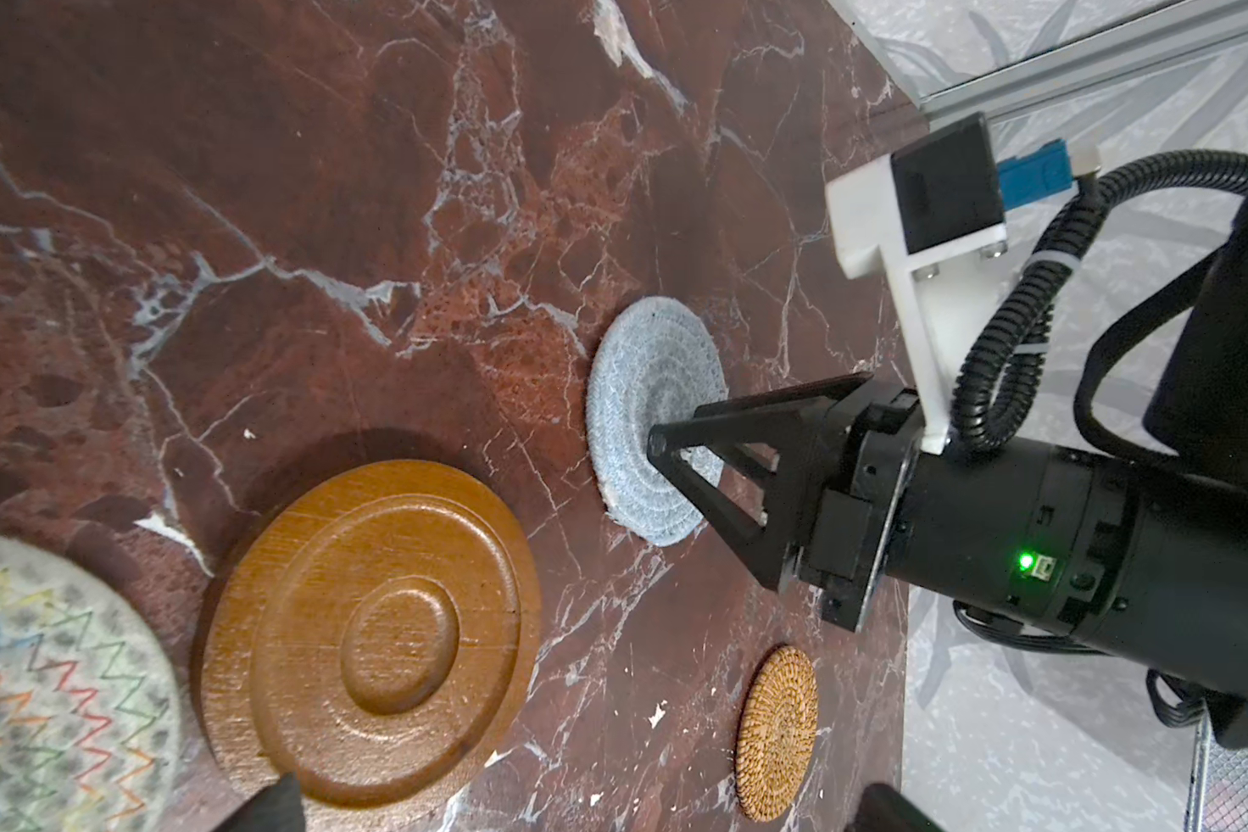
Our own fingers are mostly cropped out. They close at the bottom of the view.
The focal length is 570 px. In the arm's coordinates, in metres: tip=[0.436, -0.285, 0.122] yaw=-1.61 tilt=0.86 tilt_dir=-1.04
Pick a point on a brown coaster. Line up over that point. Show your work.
Brown coaster: at (371, 639)
Going straight down, the gripper lands at: (326, 669)
Error right in the image ~ 0.015 m
Error up in the image ~ 0.005 m
Image right, in the arm's axes = (cos(yaw), sin(yaw)) = (cos(-1.61), sin(-1.61)) = (-0.039, -0.999)
Image up, in the arm's axes = (-sin(yaw), cos(yaw)) = (0.999, -0.039)
Move = error right * image right + error up * image up = 0.015 * (-0.039, -0.999) + 0.005 * (0.999, -0.039) = (0.004, -0.015) m
New position = tip + move = (0.436, -0.285) + (0.004, -0.015) = (0.440, -0.300) m
Distance to move = sqrt(0.004**2 + (-0.015)**2) = 0.016 m
Lined up to begin with (within 0.02 m)? 0.016 < 0.02, so yes
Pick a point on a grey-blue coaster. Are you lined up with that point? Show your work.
Grey-blue coaster: at (654, 375)
Going straight down, the gripper lands at: (326, 669)
Error right in the image ~ 0.149 m
Error up in the image ~ 0.093 m
Image right, in the arm's axes = (cos(yaw), sin(yaw)) = (cos(-1.61), sin(-1.61)) = (-0.039, -0.999)
Image up, in the arm's axes = (-sin(yaw), cos(yaw)) = (0.999, -0.039)
Move = error right * image right + error up * image up = 0.149 * (-0.039, -0.999) + 0.093 * (0.999, -0.039) = (0.087, -0.152) m
New position = tip + move = (0.436, -0.285) + (0.087, -0.152) = (0.523, -0.437) m
Distance to move = sqrt(0.087**2 + (-0.152)**2) = 0.175 m
Lined up (within 0.02 m)? 0.175 >= 0.02, so no
